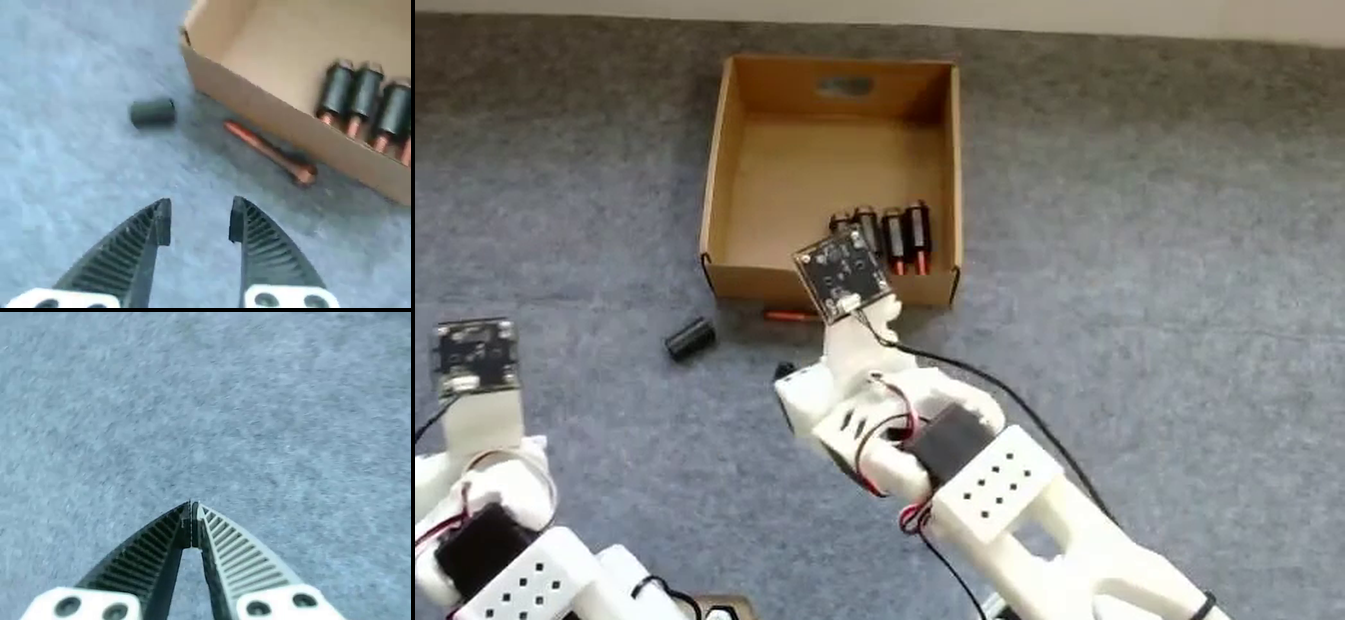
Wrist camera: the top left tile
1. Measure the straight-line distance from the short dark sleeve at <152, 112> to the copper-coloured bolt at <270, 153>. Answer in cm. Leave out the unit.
9.8
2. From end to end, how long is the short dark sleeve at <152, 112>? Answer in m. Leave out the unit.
0.038
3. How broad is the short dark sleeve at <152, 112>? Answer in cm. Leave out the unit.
2.2
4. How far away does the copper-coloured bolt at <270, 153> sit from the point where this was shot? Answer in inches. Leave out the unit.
8.4
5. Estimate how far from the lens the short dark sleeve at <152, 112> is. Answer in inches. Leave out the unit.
9.2
